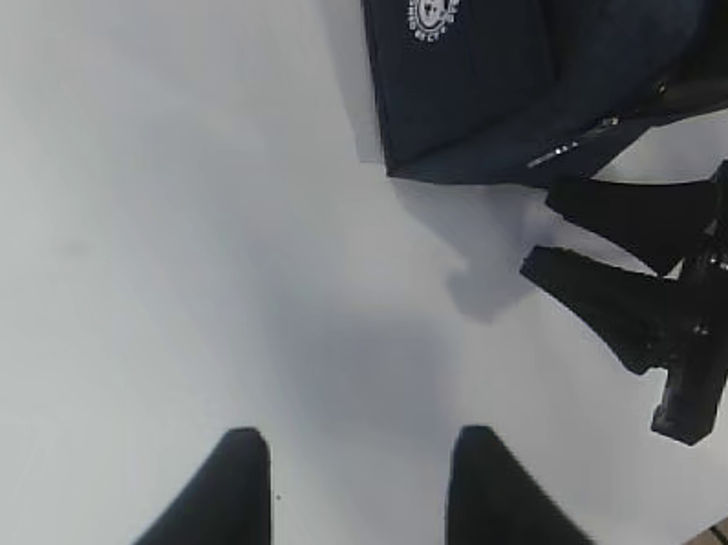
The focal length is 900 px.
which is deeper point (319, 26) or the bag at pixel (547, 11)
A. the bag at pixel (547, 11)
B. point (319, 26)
B
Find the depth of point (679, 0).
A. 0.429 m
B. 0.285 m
B
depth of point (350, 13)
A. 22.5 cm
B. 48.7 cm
B
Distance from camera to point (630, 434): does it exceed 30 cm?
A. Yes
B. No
A
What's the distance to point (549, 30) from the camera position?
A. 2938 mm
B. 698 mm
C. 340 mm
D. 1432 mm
C
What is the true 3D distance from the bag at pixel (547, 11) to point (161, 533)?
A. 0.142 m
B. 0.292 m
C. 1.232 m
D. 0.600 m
B
